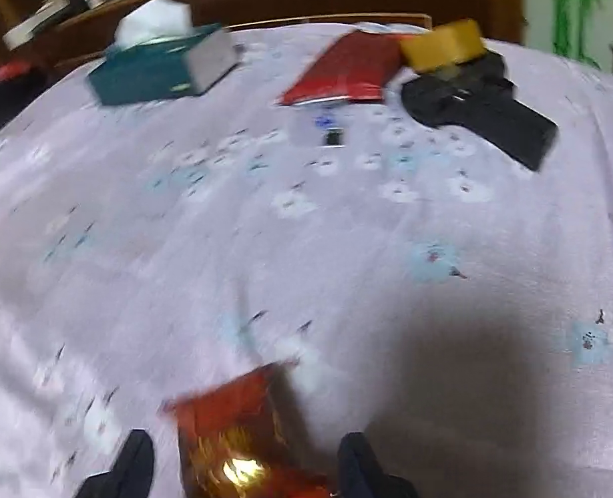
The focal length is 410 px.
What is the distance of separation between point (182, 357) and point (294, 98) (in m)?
0.226

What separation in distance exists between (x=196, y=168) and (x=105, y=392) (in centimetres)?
16.8

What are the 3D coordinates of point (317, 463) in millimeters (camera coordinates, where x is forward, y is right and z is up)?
(131, 6, -75)

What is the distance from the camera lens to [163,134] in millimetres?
327

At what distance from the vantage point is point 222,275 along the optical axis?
7.96 inches

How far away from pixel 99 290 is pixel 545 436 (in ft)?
0.760

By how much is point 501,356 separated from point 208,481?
0.399 ft

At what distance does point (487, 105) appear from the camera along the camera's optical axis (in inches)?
9.90

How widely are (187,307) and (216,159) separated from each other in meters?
0.129

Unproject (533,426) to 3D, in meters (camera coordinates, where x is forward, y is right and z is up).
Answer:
(0.127, 0.089, -0.061)

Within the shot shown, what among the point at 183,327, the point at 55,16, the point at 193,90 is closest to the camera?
the point at 183,327

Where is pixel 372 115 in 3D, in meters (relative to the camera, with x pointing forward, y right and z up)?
(0.285, 0.050, 0.098)

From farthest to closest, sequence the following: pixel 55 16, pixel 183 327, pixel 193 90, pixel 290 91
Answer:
pixel 55 16 → pixel 193 90 → pixel 290 91 → pixel 183 327

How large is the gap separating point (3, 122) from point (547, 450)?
1.305 metres

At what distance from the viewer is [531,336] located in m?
0.154

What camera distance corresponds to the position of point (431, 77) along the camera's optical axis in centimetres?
28.2

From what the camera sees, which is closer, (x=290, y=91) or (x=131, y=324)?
(x=131, y=324)

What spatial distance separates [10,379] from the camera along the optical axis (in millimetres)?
177

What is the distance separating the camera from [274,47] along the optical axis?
1.385ft

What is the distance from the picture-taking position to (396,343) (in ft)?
0.530

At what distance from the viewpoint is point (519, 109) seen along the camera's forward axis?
0.806ft

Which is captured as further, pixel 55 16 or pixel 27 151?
pixel 55 16

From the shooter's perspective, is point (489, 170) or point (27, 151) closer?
point (489, 170)
